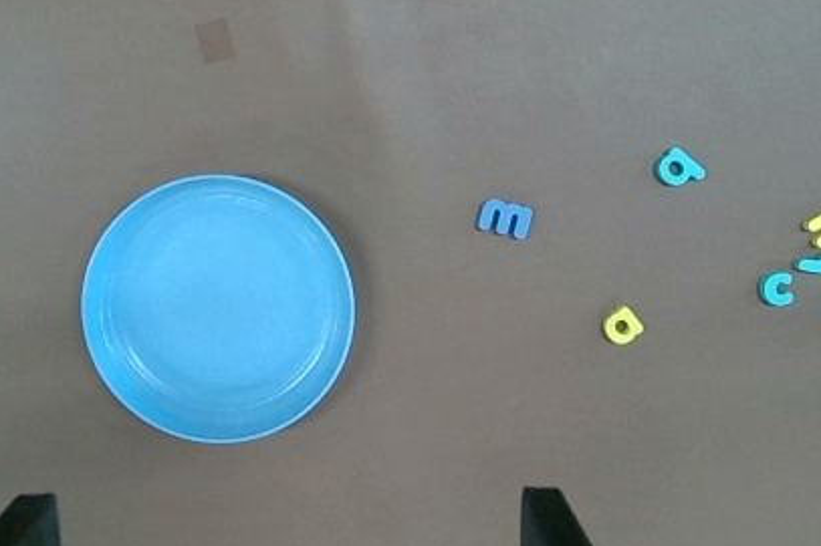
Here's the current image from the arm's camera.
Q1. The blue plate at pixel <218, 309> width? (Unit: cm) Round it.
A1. 20 cm

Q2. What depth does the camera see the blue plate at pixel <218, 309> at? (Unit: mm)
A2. 584 mm

